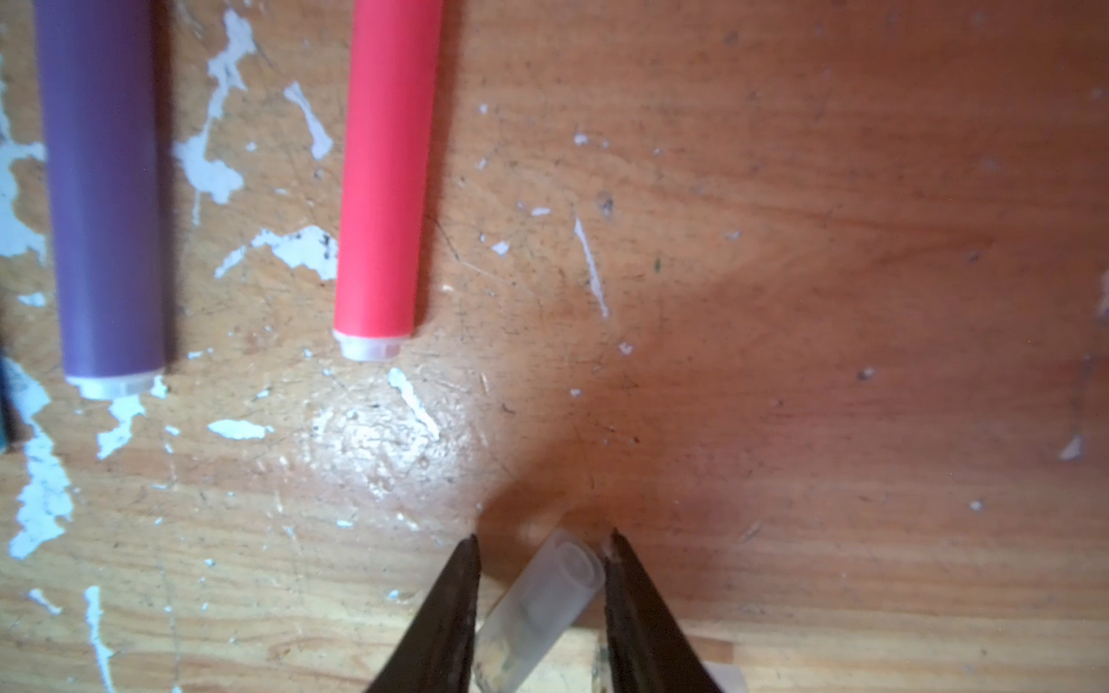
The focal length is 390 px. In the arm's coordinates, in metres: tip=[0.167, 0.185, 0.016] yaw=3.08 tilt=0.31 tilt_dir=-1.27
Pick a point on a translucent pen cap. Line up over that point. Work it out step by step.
Translucent pen cap: pixel (541, 604)
Where the gripper would land: (537, 557)
Error right in the picture ≈ 0.001 m
Error up in the picture ≈ -0.008 m
Picture right, in the arm's axes = (cos(yaw), sin(yaw)) = (cos(3.08), sin(3.08)) = (-0.998, 0.062)
Picture up, in the arm's axes = (-sin(yaw), cos(yaw)) = (-0.062, -0.998)
Move = error right × picture right + error up × picture up = 0.001 × (-0.998, 0.062) + (-0.008) × (-0.062, -0.998) = (-0.001, 0.008) m
Goal = tip + move = (0.167, 0.185) + (-0.001, 0.008) = (0.166, 0.193) m
Distance to move = √((-0.001)² + 0.008²) = 0.008 m
Already lined up (within 0.02 m)? 0.008 < 0.02, so yes
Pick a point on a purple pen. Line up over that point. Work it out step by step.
Purple pen: pixel (102, 197)
Where the gripper would land: (537, 557)
Error right in the picture ≈ -0.086 m
Error up in the picture ≈ 0.079 m
Picture right, in the arm's axes = (cos(yaw), sin(yaw)) = (cos(3.08), sin(3.08)) = (-0.998, 0.062)
Picture up, in the arm's axes = (-sin(yaw), cos(yaw)) = (-0.062, -0.998)
Move = error right × picture right + error up × picture up = -0.086 × (-0.998, 0.062) + 0.079 × (-0.062, -0.998) = (0.081, -0.084) m
Goal = tip + move = (0.167, 0.185) + (0.081, -0.084) = (0.248, 0.101) m
Distance to move = √(0.081² + (-0.084)²) = 0.117 m
Already lined up (within 0.02 m)? 0.117 ≥ 0.02, so no
